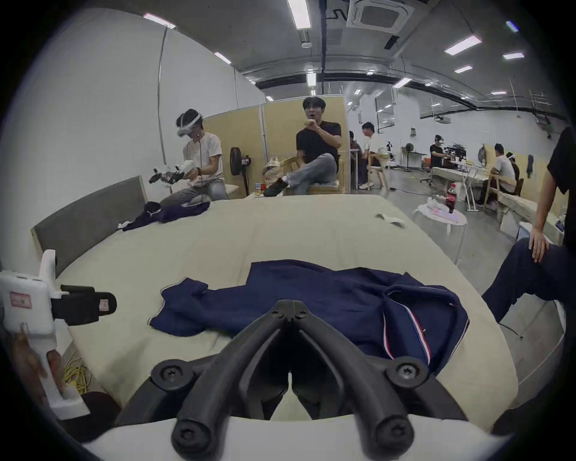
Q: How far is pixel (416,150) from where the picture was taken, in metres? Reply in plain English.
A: The camera is 5.45 m from pixel (416,150).
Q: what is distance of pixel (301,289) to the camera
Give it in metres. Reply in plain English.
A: About 0.33 m from the camera.
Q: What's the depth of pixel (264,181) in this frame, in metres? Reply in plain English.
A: Pixel (264,181) sits about 2.03 m away.
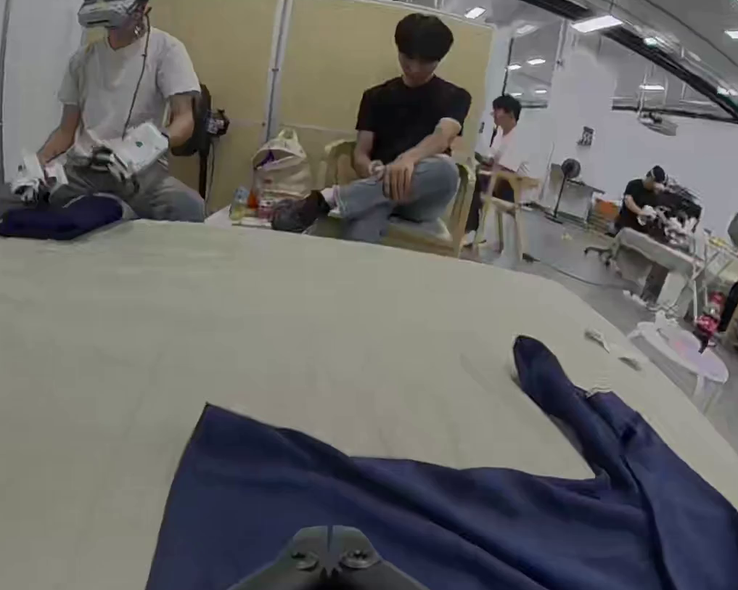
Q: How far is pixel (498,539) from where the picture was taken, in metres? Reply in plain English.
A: The camera is 0.27 m from pixel (498,539).
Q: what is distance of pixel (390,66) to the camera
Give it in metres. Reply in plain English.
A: About 1.78 m from the camera.
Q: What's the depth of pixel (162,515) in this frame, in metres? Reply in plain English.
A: Pixel (162,515) sits about 0.25 m away.
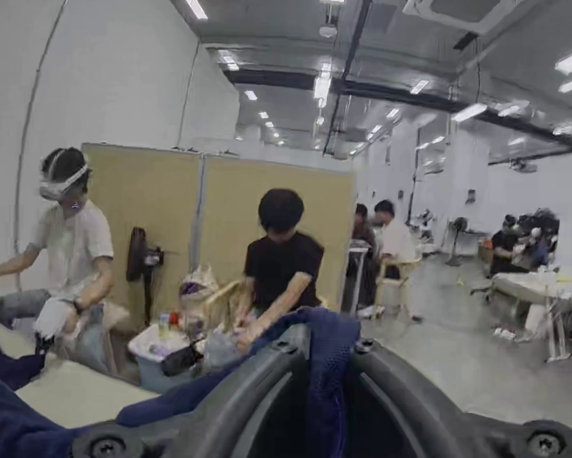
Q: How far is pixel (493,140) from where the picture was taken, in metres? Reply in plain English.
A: The camera is 6.42 m from pixel (493,140).
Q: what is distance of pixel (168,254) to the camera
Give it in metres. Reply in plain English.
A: About 1.89 m from the camera.
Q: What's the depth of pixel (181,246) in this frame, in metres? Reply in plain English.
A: Pixel (181,246) sits about 1.90 m away.
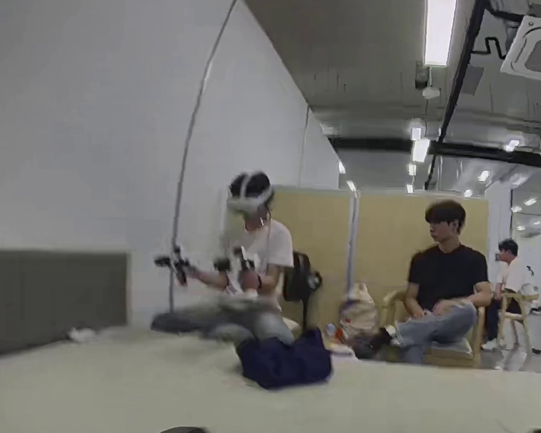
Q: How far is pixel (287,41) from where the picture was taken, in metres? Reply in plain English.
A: The camera is 5.92 m from pixel (287,41).
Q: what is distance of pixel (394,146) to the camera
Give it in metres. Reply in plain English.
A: About 6.72 m from the camera.
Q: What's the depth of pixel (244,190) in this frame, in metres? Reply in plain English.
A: Pixel (244,190) sits about 1.60 m away.
